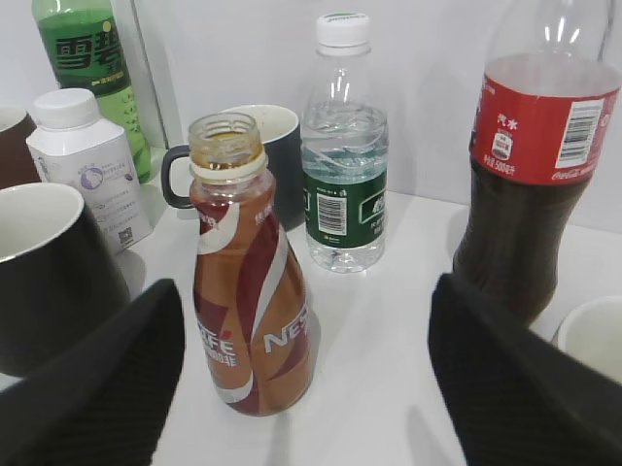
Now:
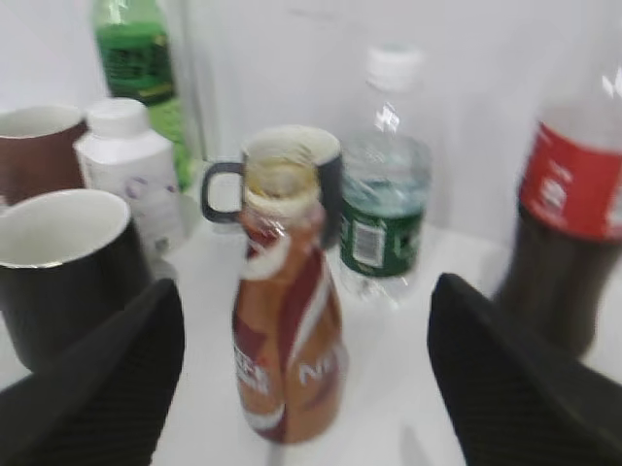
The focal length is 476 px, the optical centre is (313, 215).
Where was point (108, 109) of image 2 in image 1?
[55, 99]
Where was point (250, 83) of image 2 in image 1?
[204, 65]
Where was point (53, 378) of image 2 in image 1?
on the gripper
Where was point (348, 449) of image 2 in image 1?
[323, 414]
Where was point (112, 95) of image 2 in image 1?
[62, 87]
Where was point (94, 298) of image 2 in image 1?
[54, 290]
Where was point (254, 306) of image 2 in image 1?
[212, 279]
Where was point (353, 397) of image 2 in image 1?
[326, 364]
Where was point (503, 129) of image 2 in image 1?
[457, 90]
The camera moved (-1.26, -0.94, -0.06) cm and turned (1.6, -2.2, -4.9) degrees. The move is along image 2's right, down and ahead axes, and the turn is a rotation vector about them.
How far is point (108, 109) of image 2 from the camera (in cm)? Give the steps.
Same point in image 1: (55, 99)
Lens distortion: small
Corrected for the turn = (55, 99) rotated by (-1.6, 2.2, 4.9) degrees = (90, 95)
Shift in x = 90 - 108 = -18 px
Pixels from centre = 90 - 313 = -223 px
Depth = (focal length * move right - pixels from centre * move ahead) / shift = (476 * (-1.26) - (-223) * (-0.06)) / (-18) = (-599.76 - 13.38) / (-18) = -613.14 / (-18) = 34.1 cm
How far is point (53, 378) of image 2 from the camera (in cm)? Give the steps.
Same point in image 1: it moves with the camera, so can't triangulate
Estimated depth ~ 7.8 cm
